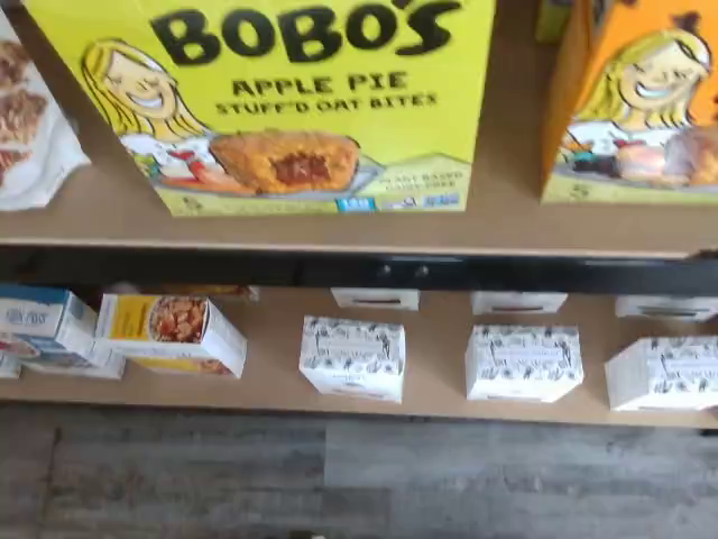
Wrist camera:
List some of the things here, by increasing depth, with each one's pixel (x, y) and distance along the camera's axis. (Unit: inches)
yellow green snack box: [226, 107]; 10.5 in
orange snack box: [633, 107]; 10.6 in
white snack bag: [39, 148]; 13.5 in
white patterned box: [681, 373]; 30.5 in
white patterned box: [540, 364]; 31.1 in
white patterned box: [365, 359]; 31.8 in
white yellow food box: [181, 335]; 32.1 in
blue white box: [47, 330]; 32.2 in
white yellow food box: [678, 308]; 36.7 in
white yellow food box: [481, 301]; 37.4 in
white yellow food box: [408, 300]; 38.6 in
white yellow food box: [10, 367]; 38.7 in

